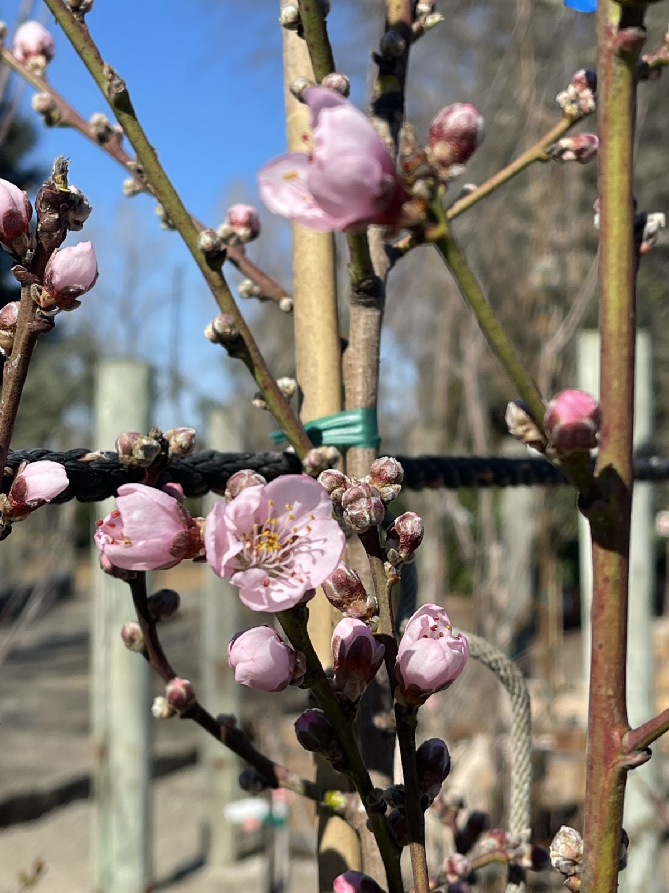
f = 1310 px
Ranking the surface at (279, 661) and the wooden post at pixel (312, 406) by depth, the farther comes out as the wooden post at pixel (312, 406).
Of the pink petal at pixel (292, 192) and the green plastic tie, the camera is farther from the green plastic tie.
The open pink flower at pixel (334, 171) and the surface at (310, 284) differ in depth, and the closer of them is the open pink flower at pixel (334, 171).
Measured from the camera, the green stem at pixel (490, 324) is 292 millimeters away.
From where the picture was taken, the surface at (257, 654) is about 317 millimeters away.
The surface at (610, 356) appears at a camera distance of 304 millimeters.
